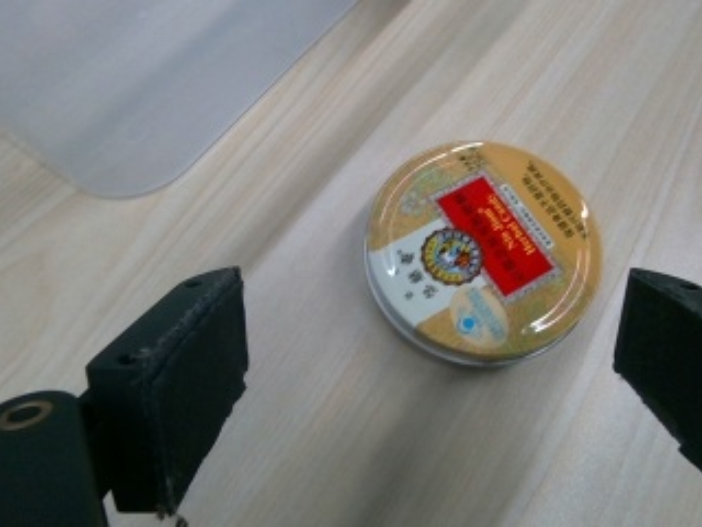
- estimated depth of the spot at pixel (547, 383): 144 mm.
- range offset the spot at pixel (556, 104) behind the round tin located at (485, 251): 48 mm.
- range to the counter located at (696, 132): 177 mm.
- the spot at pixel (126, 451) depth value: 67 mm.
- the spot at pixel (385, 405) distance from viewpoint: 145 mm.
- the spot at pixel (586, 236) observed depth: 137 mm.
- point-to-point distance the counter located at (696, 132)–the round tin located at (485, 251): 116 mm.
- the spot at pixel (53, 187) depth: 180 mm.
